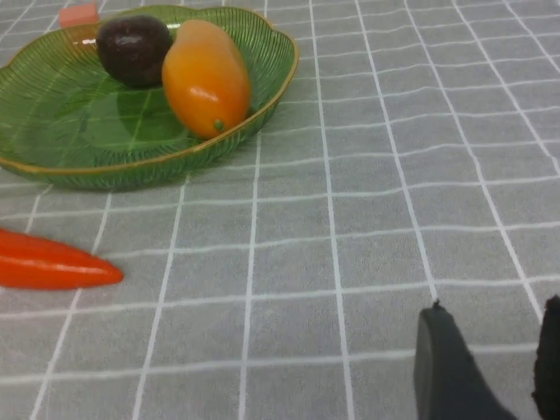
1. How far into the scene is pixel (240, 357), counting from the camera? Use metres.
Depth: 0.254 metres.
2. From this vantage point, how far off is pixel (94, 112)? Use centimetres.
Depth: 44.9 centimetres.
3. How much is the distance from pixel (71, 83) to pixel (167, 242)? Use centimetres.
I get 22.5 centimetres.
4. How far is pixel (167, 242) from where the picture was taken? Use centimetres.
It's 32.0 centimetres away.
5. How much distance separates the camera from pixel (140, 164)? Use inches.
The camera is 12.8 inches from pixel (140, 164).
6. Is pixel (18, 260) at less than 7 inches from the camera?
No.
